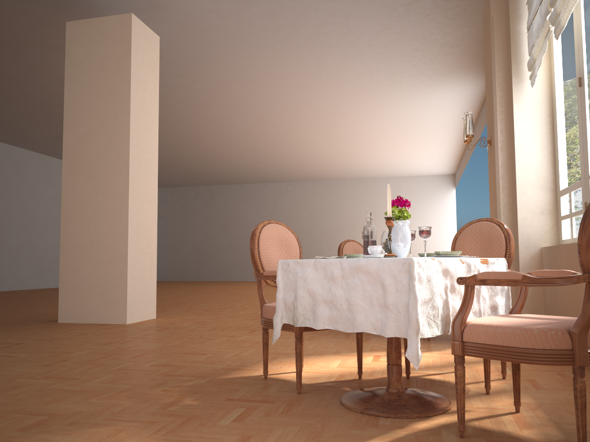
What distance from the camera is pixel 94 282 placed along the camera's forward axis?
231 inches

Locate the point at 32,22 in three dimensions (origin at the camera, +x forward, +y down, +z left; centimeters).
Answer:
(701, -282, 360)

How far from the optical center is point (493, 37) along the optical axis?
5.24 metres

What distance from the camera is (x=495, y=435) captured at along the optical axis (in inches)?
76.4

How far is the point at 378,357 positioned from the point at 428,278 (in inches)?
69.0

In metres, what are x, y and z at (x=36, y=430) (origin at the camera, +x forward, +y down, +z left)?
(2.03, 0.81, 1.03)

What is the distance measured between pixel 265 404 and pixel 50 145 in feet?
45.6

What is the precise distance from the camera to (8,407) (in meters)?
2.37

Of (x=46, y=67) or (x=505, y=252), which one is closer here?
(x=505, y=252)

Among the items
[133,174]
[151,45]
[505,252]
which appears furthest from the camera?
[151,45]

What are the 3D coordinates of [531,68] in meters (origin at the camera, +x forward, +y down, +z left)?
(4.82, -1.50, -2.23)

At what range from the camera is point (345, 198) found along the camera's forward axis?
20042mm

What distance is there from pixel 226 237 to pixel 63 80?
1235 cm

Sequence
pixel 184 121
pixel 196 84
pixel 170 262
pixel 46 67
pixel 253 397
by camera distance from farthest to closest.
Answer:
pixel 170 262, pixel 184 121, pixel 196 84, pixel 46 67, pixel 253 397

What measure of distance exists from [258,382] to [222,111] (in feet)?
29.8

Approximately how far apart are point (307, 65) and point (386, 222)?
7.00 m

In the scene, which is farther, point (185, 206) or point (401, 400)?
point (185, 206)

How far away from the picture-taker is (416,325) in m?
1.88

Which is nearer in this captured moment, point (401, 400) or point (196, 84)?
point (401, 400)

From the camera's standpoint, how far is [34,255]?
14853 millimetres

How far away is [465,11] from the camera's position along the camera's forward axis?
6.80 metres

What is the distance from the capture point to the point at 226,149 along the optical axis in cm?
1485

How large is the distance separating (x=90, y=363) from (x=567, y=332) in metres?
2.92
